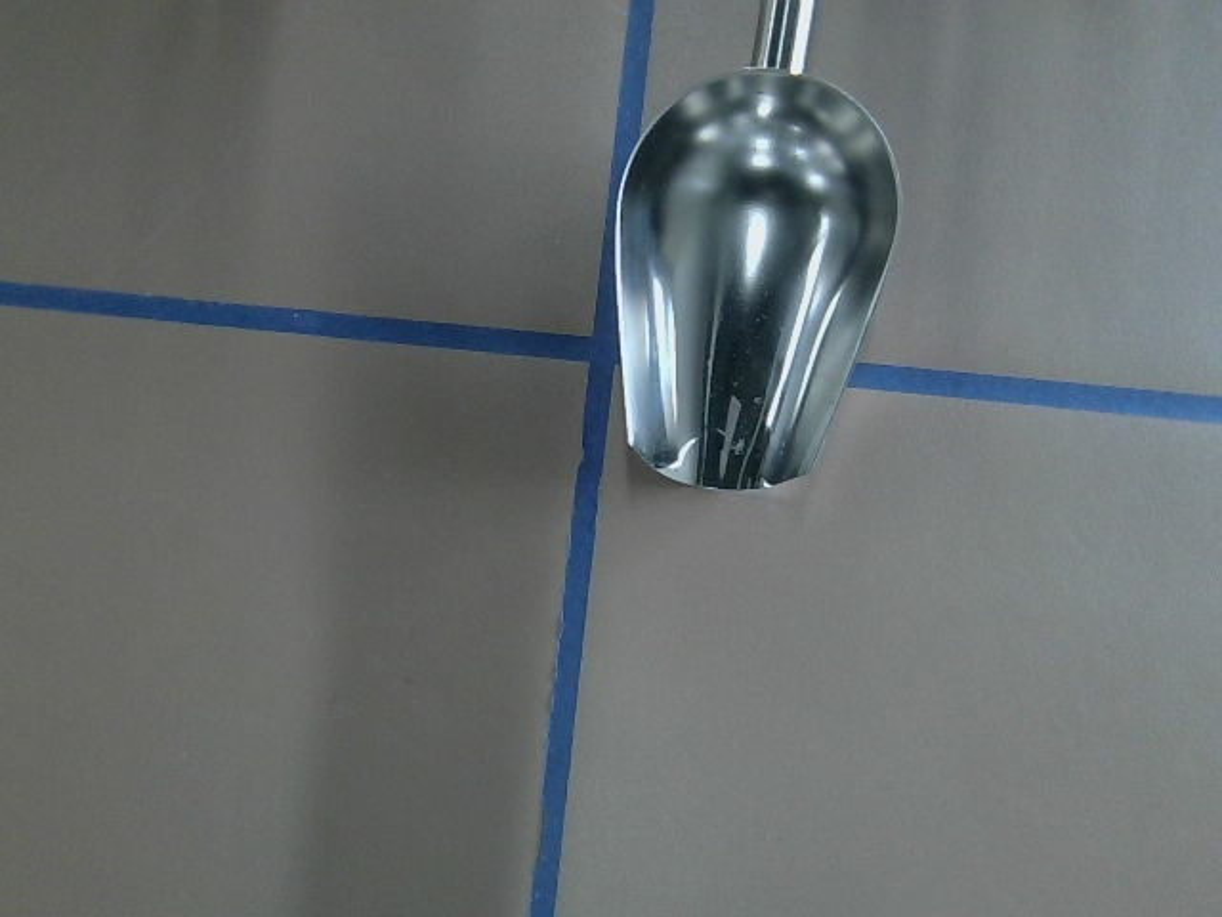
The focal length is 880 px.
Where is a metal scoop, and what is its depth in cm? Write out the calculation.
Position in the image: (757, 191)
Edge pixels: (617, 244), (890, 244)
Apparent span = 890 - 617 = 273 px
True span: about 9.6 cm
Distance from the camera = focal length * true span / apparent span = 880 * 9.6 / 273 = 30.9 cm
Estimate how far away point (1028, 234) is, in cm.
33.9
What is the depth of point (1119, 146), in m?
0.34
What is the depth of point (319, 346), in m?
0.36
